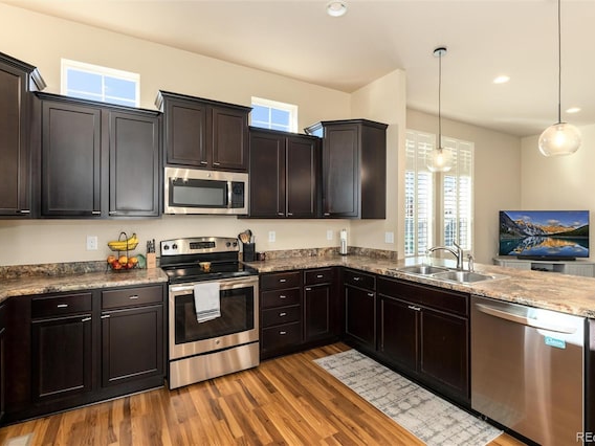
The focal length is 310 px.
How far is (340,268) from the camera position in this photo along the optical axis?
3542mm

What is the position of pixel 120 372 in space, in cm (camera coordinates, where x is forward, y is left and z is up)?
(251, 137, -117)

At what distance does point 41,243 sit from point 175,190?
3.85 ft

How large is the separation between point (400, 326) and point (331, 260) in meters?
1.20

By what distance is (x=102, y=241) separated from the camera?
2966 millimetres

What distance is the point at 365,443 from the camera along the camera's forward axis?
6.54ft

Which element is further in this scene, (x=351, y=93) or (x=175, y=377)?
(x=351, y=93)

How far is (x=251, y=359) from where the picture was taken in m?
3.00

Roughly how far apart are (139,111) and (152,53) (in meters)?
0.81

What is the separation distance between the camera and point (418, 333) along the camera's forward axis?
2627mm

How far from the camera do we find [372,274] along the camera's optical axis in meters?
3.13

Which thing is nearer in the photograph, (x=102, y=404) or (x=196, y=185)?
(x=102, y=404)

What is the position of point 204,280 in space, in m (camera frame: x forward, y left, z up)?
(2.78, 0.80, -0.50)

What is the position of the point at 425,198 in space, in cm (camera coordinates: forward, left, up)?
(496, -206, 39)

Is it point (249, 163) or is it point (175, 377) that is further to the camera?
point (249, 163)

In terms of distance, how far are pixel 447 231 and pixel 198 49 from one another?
14.7 ft

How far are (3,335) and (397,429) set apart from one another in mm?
2679

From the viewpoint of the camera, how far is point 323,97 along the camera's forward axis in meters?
4.24

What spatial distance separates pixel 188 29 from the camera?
2980 millimetres

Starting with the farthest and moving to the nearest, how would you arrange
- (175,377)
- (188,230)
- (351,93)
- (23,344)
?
(351,93)
(188,230)
(175,377)
(23,344)

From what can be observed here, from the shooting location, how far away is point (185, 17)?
279cm

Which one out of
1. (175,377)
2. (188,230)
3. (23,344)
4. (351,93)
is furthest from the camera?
(351,93)

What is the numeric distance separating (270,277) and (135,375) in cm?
136
